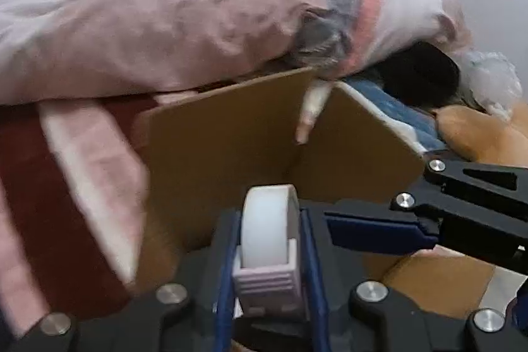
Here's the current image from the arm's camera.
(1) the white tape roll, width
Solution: 0.6 inches.
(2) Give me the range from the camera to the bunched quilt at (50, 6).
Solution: 17.0 inches.
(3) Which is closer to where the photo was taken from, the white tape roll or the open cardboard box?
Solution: The white tape roll.
